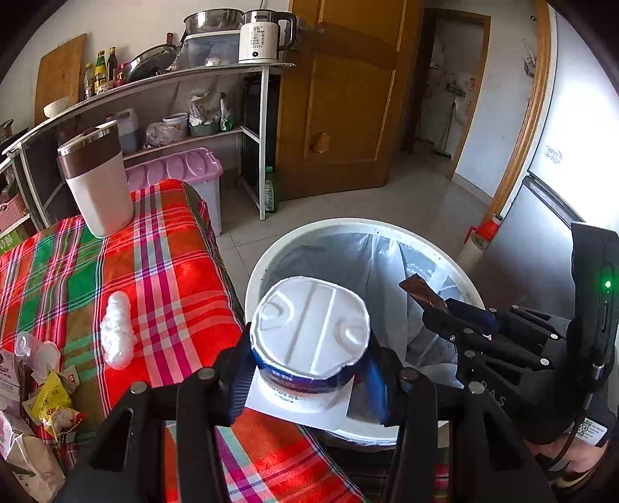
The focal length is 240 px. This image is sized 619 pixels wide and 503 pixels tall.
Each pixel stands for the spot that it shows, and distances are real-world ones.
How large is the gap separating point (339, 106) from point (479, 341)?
1.211 meters

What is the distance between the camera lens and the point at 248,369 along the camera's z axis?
0.087m

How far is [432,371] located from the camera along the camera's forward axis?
22.7 centimetres

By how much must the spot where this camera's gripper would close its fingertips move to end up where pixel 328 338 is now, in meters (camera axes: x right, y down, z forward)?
(0.009, -0.008, -0.045)

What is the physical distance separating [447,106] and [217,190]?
10.972ft

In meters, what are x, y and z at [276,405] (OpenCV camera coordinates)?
(-0.016, 0.075, 0.112)

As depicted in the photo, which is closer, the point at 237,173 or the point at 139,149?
the point at 139,149

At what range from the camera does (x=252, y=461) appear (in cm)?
10.6

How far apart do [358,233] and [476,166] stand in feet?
7.599

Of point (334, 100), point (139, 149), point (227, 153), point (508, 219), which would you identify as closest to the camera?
point (508, 219)

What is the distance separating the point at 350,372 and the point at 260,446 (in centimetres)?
8.8

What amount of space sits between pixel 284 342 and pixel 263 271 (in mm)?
133

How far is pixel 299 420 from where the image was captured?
0.109m

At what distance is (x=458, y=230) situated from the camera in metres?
1.314

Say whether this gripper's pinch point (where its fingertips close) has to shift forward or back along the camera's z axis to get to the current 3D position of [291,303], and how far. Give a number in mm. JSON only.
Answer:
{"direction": "back", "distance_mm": 35}

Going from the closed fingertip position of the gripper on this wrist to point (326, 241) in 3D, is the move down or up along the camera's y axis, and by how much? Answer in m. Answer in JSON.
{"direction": "up", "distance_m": 0.063}

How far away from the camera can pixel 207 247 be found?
0.243 m

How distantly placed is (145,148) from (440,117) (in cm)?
336.5

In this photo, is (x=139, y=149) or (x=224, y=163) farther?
(x=224, y=163)

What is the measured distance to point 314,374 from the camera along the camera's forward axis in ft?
0.250

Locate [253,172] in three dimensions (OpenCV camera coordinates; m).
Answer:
(-0.269, -0.477, 1.130)

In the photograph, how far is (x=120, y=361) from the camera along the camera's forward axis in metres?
0.117

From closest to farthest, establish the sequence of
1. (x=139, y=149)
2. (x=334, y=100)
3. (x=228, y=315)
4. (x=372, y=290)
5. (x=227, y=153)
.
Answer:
(x=228, y=315) < (x=372, y=290) < (x=139, y=149) < (x=334, y=100) < (x=227, y=153)

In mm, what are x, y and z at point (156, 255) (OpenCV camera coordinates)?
(-157, -11, 214)

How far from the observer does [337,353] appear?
0.269ft

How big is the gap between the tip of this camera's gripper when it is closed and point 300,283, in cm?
3.9
